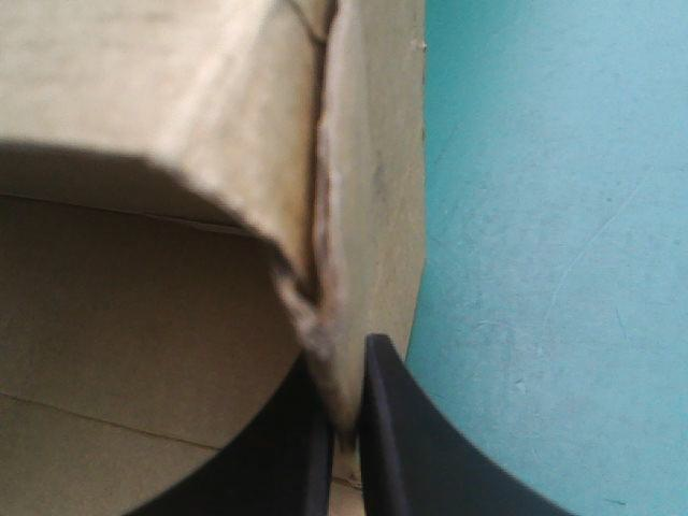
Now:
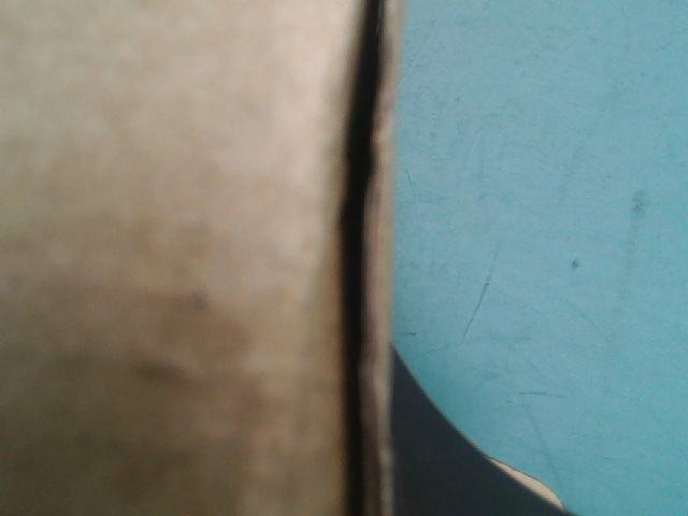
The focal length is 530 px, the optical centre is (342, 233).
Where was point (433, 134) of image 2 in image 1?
[650, 281]
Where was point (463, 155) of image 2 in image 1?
[686, 306]
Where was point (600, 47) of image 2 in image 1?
out of view
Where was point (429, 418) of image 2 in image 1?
on the gripper
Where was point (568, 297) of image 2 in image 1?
out of view
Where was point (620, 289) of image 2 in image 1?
out of view
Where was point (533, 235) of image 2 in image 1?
out of view
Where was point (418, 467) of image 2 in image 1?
on the gripper
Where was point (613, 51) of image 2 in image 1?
out of view
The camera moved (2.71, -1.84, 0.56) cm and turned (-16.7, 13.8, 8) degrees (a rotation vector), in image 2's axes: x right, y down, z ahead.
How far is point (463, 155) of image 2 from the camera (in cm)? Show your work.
Match in image 1: (686, 306)
Lens distortion: small
With the camera's turn undone = (686, 306) rotated by (16.7, -13.8, -8) degrees = (525, 115)
Disparity in x = 525 − 463 = 62 px
Pixels from centre = 525 − 342 = 183 px
Depth = (focal length × move right − pixels from centre × move ahead) ÷ disparity = (530 × 2.71 − 183 × 0.56) ÷ 62 = (1436.3 − 102.48) ÷ 62 = 1333.82 ÷ 62 = 21.5 cm
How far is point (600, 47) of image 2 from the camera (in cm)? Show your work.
Match in image 1: out of view, so can't triangulate
Depth by eye ≈ 23.1 cm
